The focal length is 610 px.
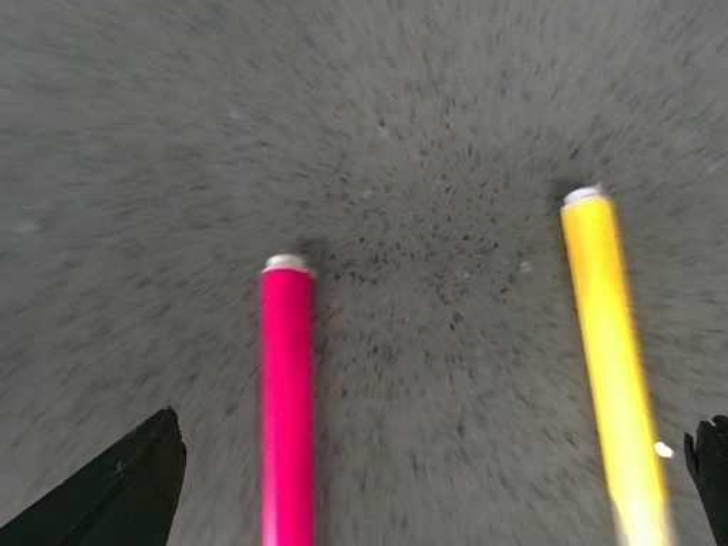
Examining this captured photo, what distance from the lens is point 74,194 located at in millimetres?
227

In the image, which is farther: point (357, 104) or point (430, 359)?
point (357, 104)

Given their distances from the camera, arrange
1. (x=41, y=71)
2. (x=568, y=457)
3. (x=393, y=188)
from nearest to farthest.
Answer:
(x=568, y=457) < (x=393, y=188) < (x=41, y=71)

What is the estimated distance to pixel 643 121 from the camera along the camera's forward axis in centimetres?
21.0

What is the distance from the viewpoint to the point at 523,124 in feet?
0.705

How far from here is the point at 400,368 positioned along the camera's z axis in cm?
19.8

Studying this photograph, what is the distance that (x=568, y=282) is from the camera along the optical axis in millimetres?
199

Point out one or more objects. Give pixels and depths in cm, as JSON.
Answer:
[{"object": "pink pen", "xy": [287, 428], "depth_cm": 18.7}]

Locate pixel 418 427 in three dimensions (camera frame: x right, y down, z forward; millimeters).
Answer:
(18, 50, 193)

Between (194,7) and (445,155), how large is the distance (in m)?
0.119

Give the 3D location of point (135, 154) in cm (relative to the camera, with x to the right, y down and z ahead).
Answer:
(-8.6, -4.5, 22.9)

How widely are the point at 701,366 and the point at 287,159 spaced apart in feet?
0.513

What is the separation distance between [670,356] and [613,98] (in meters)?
0.093

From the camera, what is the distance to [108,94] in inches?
9.31

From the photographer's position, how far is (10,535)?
0.068 meters

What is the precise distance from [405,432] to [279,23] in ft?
0.528

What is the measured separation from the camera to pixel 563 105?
0.705 ft

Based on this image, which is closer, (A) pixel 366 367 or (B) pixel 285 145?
(A) pixel 366 367
